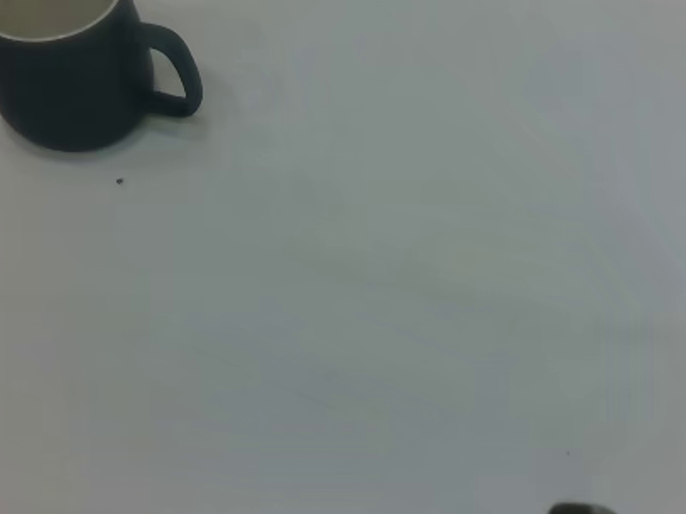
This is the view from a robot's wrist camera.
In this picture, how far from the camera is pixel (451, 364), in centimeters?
Its depth is about 52 centimeters.
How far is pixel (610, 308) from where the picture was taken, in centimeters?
That's 53 centimeters.
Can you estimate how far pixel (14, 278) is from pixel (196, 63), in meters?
Best guess: 0.18 meters.
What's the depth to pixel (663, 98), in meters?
It's about 0.61 meters away.
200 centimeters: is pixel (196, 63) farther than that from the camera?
nope
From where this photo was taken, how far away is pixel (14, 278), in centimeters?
About 55 centimeters.
